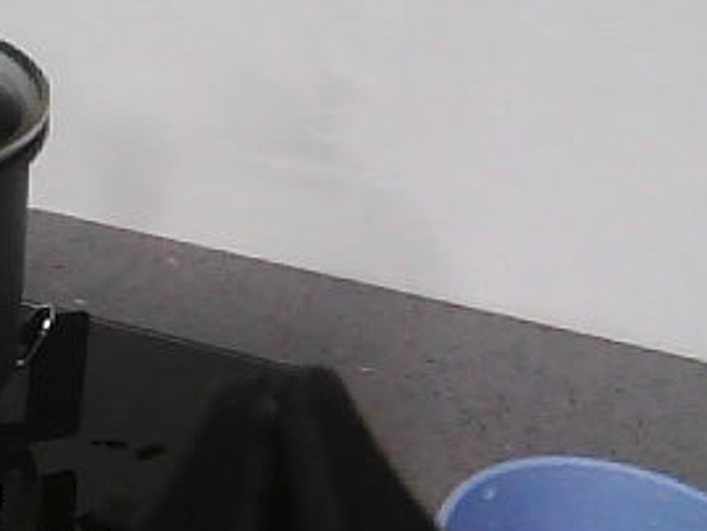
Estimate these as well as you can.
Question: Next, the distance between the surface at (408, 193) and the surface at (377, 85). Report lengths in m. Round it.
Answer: About 0.05 metres.

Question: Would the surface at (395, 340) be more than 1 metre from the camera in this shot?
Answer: No.

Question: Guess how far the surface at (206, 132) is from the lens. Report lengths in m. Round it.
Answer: About 0.62 metres.

